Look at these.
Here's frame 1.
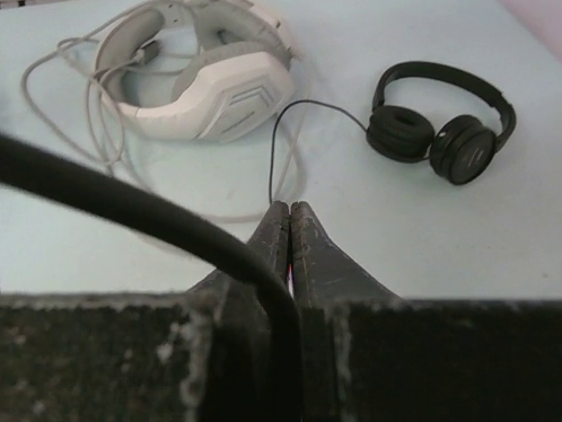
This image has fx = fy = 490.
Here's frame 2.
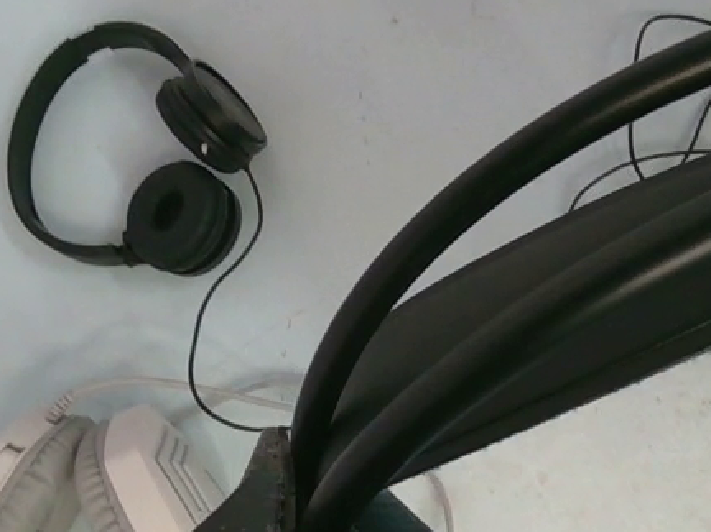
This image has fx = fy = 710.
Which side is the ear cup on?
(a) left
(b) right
a
